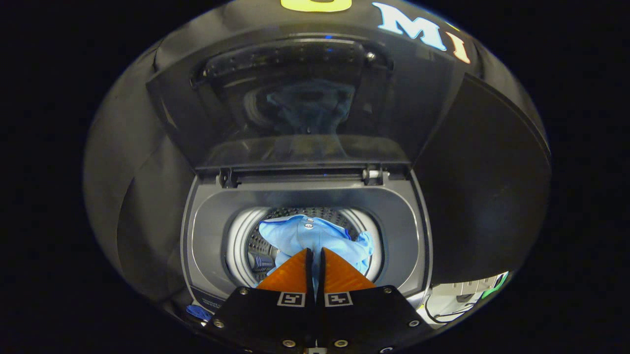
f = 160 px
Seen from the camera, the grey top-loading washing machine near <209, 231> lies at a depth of 9 inches.
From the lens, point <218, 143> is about 8 inches away.
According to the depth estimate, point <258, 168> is 10 inches from the camera.
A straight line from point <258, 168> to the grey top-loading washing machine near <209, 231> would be 6 inches long.
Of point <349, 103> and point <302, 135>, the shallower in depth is point <349, 103>.
